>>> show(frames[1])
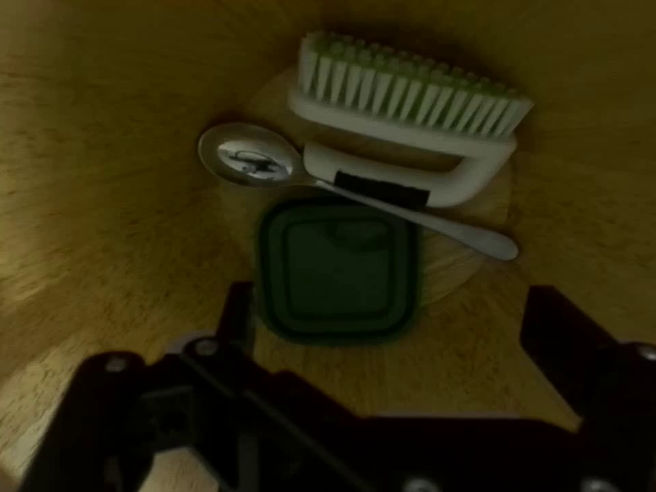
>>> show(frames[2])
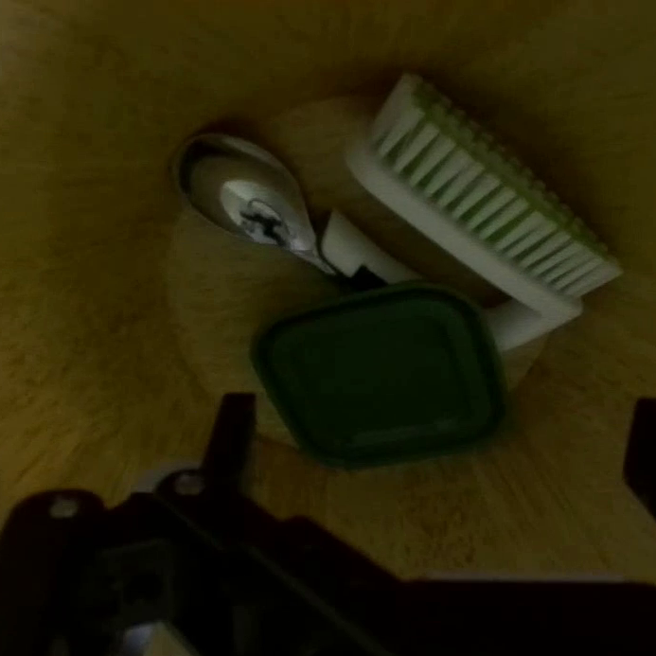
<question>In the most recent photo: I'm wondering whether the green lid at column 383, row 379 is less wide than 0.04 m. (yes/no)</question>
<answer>No</answer>
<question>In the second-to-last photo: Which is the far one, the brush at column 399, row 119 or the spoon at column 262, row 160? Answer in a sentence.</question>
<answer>The spoon sits farther back.</answer>
